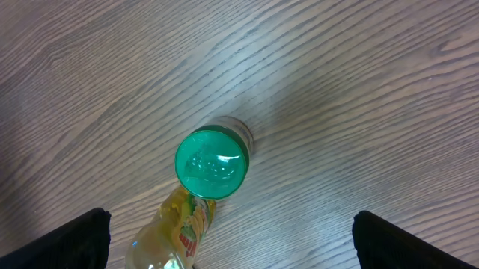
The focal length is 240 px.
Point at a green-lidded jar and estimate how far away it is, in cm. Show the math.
Position in the image: (215, 150)
Endpoints: (191, 133), (241, 182)
Span in the image = √((241 - 191)² + (182 - 133)²) = 70 px
Physical span ≈ 6.1 cm
Distance from the camera = focal length · physical span / span in the image = 240 · 6.1 / 70 = 20.9 cm
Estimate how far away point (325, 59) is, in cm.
26.1
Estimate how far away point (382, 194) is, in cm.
28.3
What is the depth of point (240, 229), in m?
0.32
